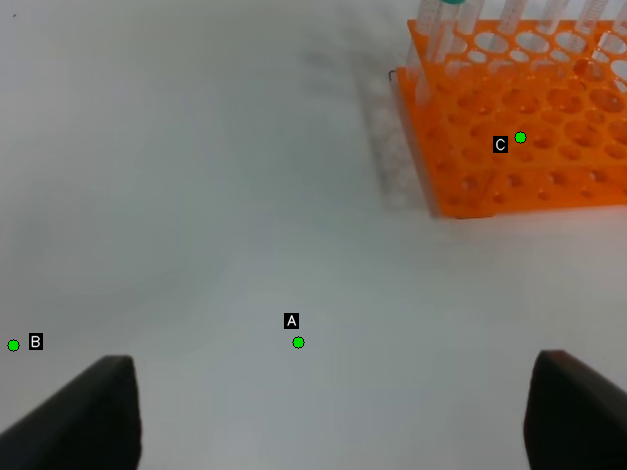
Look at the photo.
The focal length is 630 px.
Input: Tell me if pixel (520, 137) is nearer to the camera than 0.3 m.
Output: no
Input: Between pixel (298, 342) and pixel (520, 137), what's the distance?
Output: about 0.226 m
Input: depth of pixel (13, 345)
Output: about 0.349 m
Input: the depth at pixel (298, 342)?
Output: about 0.370 m
